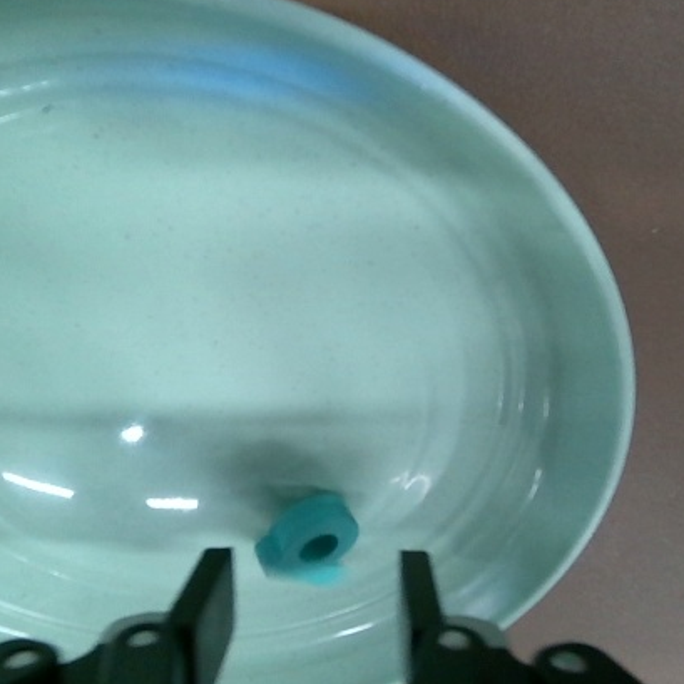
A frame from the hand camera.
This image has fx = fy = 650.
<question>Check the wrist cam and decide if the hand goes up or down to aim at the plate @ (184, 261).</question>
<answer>Up from the camera's view.</answer>
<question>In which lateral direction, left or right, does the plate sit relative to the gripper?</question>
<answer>Easy: left.</answer>
